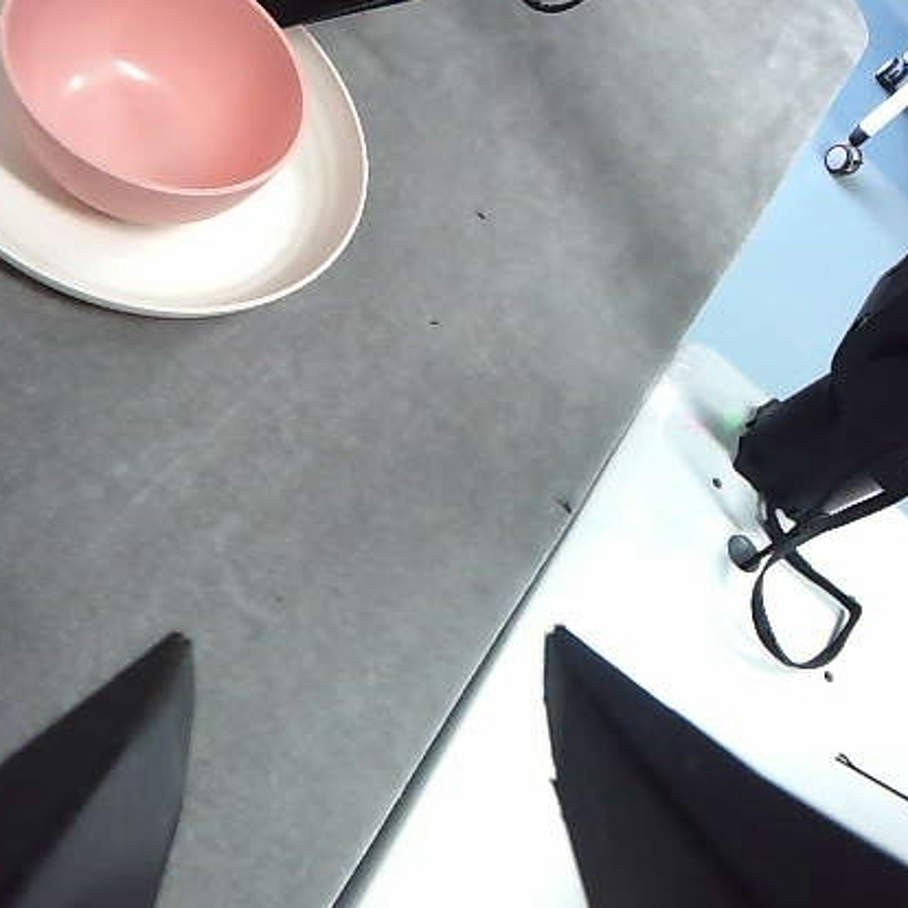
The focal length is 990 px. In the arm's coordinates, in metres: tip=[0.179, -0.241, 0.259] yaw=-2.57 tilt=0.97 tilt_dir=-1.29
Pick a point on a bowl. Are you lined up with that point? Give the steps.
Bowl: at (152, 77)
Going straight down, the gripper lands at: (82, 893)
Offset right in the picture ≈ -0.023 m (measured parallel to the ground, though from here the point appears right of the landing spot)
Offset up in the picture ≈ 0.331 m
Picture right, in the arm's axes = (cos(yaw), sin(yaw)) = (cos(-2.57), sin(-2.57)) = (-0.841, -0.541)
Picture up, in the arm's axes = (-sin(yaw), cos(yaw)) = (0.541, -0.841)
Move = offset right × picture right + offset up × picture up = -0.023 × (-0.841, -0.541) + 0.331 × (0.541, -0.841) = (0.198, -0.266) m
New position = tip + move = (0.179, -0.241) + (0.198, -0.266) = (0.377, -0.507) m
Length of the move = √(0.198² + (-0.266)²) = 0.332 m
Lined up (within 0.02 m)? 0.332 ≥ 0.02, so no
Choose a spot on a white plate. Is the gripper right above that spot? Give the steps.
White plate: at (264, 248)
Going straight down, the gripper lands at: (82, 893)
Offset right in the picture ≈ 0.038 m
Offset up in the picture ≈ 0.263 m
Picture right, in the arm's axes = (cos(yaw), sin(yaw)) = (cos(-2.57), sin(-2.57)) = (-0.841, -0.541)
Picture up, in the arm's axes = (-sin(yaw), cos(yaw)) = (0.541, -0.841)
Move = offset right × picture right + offset up × picture up = 0.038 × (-0.841, -0.541) + 0.263 × (0.541, -0.841) = (0.110, -0.242) m
New position = tip + move = (0.179, -0.241) + (0.110, -0.242) = (0.289, -0.483) m
Length of the move = √(0.110² + (-0.242)²) = 0.266 m
Lined up (within 0.02 m)? 0.266 ≥ 0.02, so no
